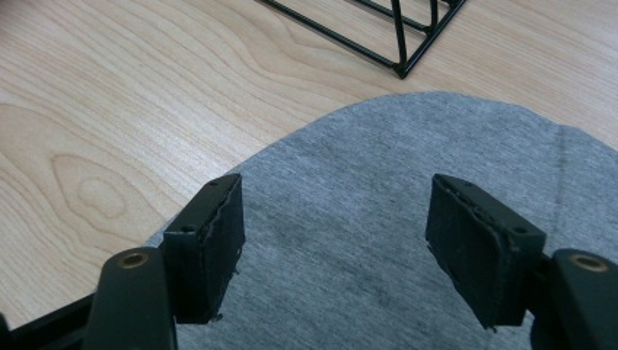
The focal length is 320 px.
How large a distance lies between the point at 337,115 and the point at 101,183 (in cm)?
10.5

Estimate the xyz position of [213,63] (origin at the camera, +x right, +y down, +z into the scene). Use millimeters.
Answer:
(-49, -57, 163)

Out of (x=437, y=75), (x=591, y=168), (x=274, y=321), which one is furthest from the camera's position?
(x=437, y=75)

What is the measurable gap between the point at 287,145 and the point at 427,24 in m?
0.113

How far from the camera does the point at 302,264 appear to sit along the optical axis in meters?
0.117

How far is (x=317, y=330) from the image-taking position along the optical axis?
11.0 cm

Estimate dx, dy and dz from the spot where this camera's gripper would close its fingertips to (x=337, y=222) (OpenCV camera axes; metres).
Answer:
(0.002, 0.012, 0.010)

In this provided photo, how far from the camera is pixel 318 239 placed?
12.0 cm

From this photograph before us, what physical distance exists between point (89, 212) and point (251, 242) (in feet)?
0.228

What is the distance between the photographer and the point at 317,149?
131 mm

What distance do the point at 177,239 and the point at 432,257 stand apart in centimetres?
9.4

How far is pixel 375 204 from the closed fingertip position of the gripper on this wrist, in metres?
0.022

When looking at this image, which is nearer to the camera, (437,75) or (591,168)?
(591,168)

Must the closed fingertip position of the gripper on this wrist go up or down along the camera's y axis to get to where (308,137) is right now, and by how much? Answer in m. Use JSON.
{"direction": "up", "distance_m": 0.022}

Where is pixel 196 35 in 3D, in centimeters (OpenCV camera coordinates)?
(-6.1, -7.6, 17.2)

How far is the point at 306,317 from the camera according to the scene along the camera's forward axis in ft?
0.365

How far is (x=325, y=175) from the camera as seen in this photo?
12.8 centimetres

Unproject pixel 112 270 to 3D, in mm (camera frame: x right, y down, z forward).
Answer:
(-37, 18, 60)

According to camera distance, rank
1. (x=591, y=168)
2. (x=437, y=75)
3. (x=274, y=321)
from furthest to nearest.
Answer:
1. (x=437, y=75)
2. (x=591, y=168)
3. (x=274, y=321)

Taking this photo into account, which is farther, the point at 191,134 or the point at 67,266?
the point at 191,134

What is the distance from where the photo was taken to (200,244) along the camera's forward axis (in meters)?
0.064

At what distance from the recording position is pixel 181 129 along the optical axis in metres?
0.146

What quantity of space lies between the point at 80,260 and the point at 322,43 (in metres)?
0.149

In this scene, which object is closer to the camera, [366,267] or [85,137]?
[366,267]

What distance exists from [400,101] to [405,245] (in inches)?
2.42

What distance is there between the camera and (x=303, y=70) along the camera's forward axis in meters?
0.161

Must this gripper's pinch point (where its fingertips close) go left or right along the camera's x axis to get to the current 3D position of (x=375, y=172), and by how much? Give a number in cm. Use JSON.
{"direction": "right", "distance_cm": 1.8}
